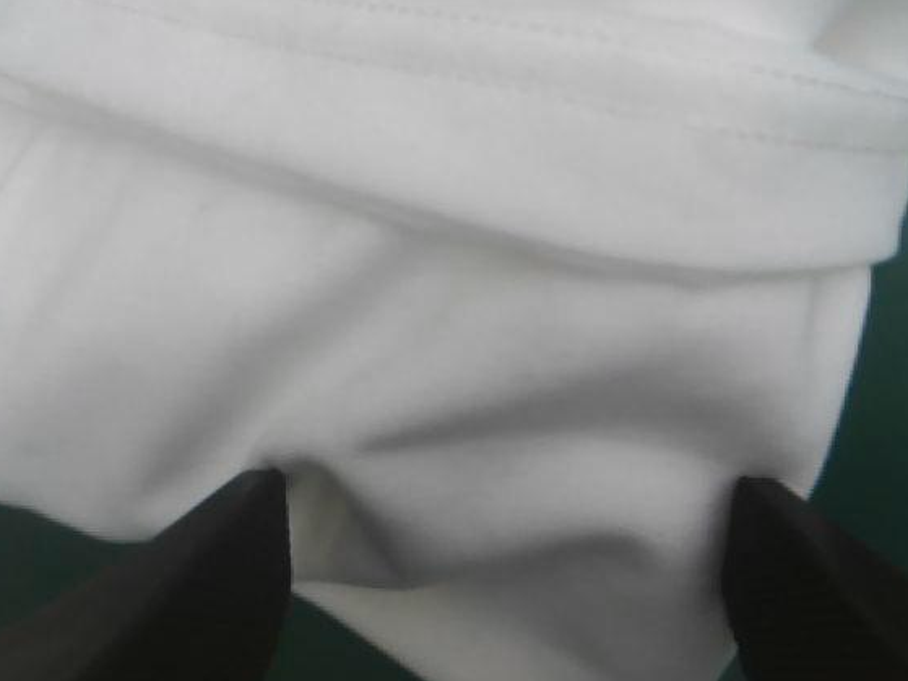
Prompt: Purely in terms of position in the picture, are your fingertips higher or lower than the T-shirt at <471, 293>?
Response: Lower.

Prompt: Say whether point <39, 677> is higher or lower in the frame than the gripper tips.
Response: Lower.

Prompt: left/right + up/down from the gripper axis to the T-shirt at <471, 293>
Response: 0.6 centimeters left; 3.5 centimeters up.

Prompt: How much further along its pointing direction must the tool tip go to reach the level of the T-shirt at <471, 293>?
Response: Approx. 1.1 centimeters.

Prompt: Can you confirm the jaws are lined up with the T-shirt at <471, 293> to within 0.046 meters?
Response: Yes.

